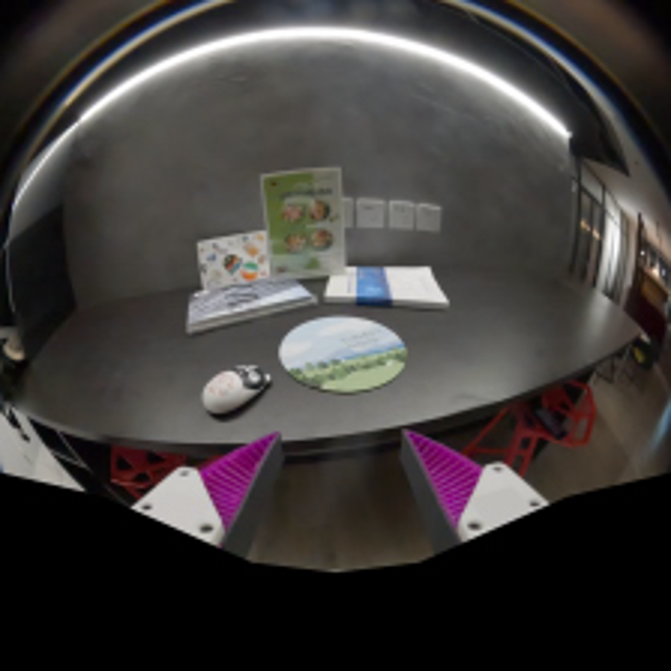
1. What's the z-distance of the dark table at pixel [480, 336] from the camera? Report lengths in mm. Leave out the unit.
486
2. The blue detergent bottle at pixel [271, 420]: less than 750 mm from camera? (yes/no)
not in the image
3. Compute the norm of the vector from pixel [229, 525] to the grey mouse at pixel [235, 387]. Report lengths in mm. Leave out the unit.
275
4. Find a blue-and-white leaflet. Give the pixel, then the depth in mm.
[393, 289], 641 mm
